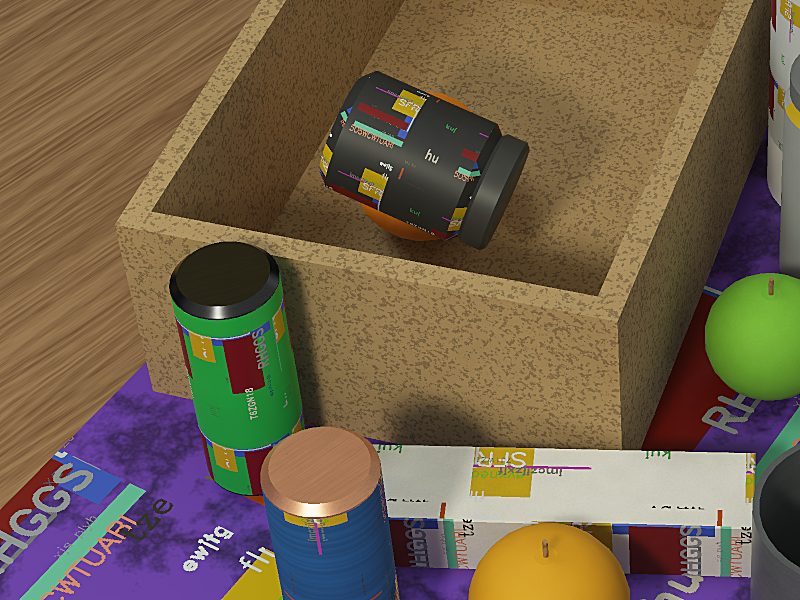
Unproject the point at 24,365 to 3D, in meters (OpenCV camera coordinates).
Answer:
(-0.204, 0.036, 1.290)

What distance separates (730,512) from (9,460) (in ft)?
1.24

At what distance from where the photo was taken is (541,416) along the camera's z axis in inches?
45.99

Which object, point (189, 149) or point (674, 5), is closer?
point (189, 149)

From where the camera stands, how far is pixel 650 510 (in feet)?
3.70

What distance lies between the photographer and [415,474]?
1.16m

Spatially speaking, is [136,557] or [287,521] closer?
[287,521]

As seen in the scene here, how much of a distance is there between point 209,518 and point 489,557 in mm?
176

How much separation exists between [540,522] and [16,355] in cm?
33.1

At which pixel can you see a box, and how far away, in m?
[576, 490], 1.141 m

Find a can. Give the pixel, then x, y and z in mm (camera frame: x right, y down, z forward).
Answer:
(237, 358), at (-77, 28, 1132)

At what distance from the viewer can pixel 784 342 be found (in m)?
1.18

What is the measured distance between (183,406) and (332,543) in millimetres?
244

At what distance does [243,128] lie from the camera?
1281 millimetres

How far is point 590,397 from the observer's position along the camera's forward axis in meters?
1.15

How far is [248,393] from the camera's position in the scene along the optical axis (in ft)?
3.77

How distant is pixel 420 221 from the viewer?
1.22 m

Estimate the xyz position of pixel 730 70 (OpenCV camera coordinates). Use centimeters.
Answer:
(17.3, -12.0, 124.4)

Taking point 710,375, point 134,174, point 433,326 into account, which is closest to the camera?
point 433,326
